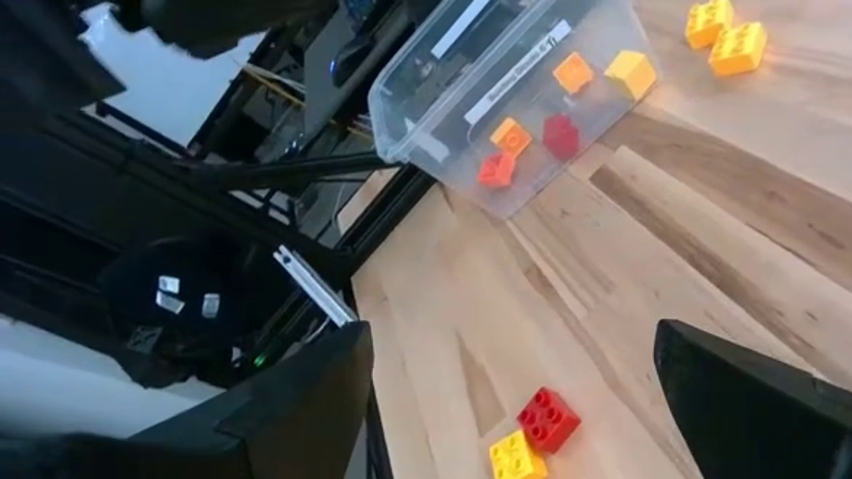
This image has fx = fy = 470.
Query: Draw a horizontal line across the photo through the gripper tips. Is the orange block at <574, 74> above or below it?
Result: Above
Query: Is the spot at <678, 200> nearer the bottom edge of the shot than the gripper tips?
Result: No
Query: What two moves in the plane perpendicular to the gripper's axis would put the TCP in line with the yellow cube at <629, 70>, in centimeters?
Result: Right by 12.6 cm, up by 6.4 cm
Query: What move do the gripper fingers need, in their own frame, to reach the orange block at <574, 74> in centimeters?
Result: Right by 7.4 cm, up by 6.0 cm, forward by 33.7 cm
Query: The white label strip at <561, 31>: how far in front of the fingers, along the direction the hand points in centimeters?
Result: ~31.5 cm
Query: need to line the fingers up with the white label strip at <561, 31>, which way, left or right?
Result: Right
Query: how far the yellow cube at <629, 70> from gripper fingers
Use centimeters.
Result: ~37.9 cm
